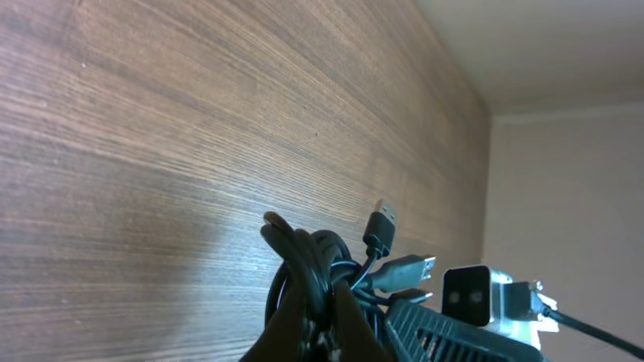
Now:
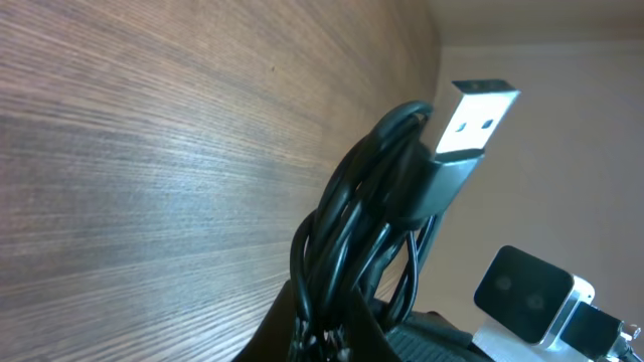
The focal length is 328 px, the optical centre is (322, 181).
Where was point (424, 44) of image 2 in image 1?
[468, 114]
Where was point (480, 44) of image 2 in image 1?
[529, 111]
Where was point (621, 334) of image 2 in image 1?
moved
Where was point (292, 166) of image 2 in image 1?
[334, 218]
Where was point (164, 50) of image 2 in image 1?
[230, 120]
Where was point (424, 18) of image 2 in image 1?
[465, 92]
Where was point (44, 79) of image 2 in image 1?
[151, 138]
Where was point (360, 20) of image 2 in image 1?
[397, 95]
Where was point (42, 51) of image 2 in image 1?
[152, 120]
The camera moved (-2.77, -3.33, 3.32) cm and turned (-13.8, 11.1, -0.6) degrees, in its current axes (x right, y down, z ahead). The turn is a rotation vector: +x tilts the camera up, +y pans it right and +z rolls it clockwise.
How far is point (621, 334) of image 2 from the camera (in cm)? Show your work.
Match in image 1: it moved, so can't triangulate
Depth by eye ≈ 15.7 cm
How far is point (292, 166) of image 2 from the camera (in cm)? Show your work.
Match in image 1: (334, 218)
Lens distortion: small
Without the rotation = (334, 218) rotated by (13.8, -11.1, 0.6) degrees = (270, 138)
Disparity in y = 138 − 166 = -28 px
Pixels from centre = 138 − 181 = -43 px
Depth = (focal length × move down − pixels from centre × move ahead) ÷ disparity = (328 × (-3.33) − (-43) × 3.32) ÷ (-28) = (-1092.24 − (-142.76)) ÷ (-28) = -949.48 ÷ (-28) = 33.9 cm
